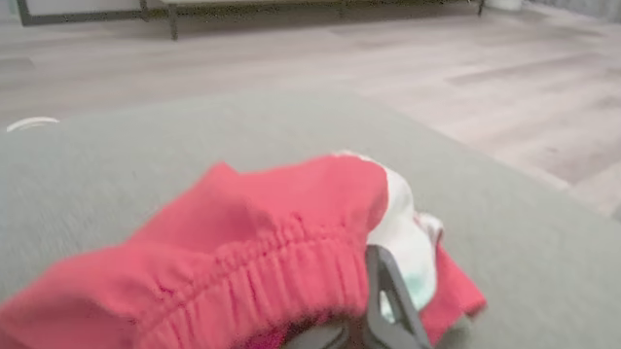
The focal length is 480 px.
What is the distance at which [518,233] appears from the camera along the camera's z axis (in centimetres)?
31.0

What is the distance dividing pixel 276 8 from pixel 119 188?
250.1 centimetres

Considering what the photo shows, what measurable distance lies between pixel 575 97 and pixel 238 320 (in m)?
2.020

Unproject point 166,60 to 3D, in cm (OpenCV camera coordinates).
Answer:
(-50.2, -39.6, 178.4)

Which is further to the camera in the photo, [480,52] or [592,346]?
[480,52]

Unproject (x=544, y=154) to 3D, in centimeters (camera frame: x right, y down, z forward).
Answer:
(66.6, -5.9, 132.9)

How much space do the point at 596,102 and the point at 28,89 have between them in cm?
192.3

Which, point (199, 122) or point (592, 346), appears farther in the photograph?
point (199, 122)

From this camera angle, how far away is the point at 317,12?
2.691 metres

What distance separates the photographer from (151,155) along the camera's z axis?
0.388 m

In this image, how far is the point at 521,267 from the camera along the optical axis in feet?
0.900

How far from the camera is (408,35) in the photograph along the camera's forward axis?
95.73 inches

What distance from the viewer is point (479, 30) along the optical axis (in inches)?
104.83

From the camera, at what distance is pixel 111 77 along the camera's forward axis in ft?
5.248

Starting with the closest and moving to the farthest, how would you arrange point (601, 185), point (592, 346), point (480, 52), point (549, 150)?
point (592, 346)
point (601, 185)
point (549, 150)
point (480, 52)

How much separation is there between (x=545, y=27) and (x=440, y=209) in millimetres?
3083

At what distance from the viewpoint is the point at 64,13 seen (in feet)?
6.742

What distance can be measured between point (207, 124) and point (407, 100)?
1.264 m

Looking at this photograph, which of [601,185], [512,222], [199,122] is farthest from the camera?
[601,185]

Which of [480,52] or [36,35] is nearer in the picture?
[36,35]

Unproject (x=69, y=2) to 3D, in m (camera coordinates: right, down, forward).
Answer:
(-0.947, -0.675, 2.037)

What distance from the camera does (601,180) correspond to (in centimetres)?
122.0

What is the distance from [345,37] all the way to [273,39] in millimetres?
352
